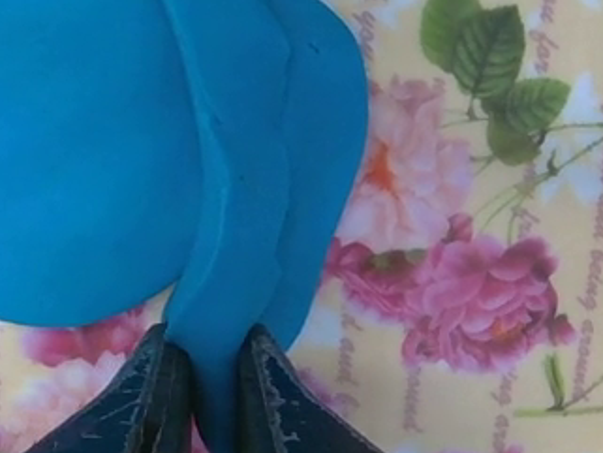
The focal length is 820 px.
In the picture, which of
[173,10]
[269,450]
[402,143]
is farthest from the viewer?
[402,143]

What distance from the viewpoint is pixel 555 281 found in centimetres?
16.8

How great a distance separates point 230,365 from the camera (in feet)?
0.45

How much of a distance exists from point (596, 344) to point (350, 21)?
85 millimetres

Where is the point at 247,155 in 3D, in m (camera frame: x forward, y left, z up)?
(0.136, 0.009, 0.012)

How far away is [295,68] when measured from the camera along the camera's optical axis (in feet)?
0.47

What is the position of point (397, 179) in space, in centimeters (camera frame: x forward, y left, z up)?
(15.6, -1.8, 0.9)

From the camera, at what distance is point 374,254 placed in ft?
0.52

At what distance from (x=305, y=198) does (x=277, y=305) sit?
0.80 inches

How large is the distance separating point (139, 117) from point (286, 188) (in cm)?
2.8

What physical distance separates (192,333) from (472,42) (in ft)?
0.24

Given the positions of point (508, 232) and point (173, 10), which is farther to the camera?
point (508, 232)

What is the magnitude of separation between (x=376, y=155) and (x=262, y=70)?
30mm

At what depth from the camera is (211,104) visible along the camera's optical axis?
0.439 feet

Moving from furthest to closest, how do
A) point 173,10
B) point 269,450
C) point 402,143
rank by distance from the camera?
point 402,143, point 173,10, point 269,450

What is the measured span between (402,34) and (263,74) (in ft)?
0.10

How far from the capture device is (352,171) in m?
0.15

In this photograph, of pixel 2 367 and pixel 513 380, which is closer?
pixel 2 367

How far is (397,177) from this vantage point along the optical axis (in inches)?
6.12

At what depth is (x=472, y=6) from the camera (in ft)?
0.50

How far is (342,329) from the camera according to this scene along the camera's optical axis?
0.522ft

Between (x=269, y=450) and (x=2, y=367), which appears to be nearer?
(x=269, y=450)

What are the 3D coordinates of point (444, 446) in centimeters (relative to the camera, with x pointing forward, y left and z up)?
(17.0, -2.9, -4.5)
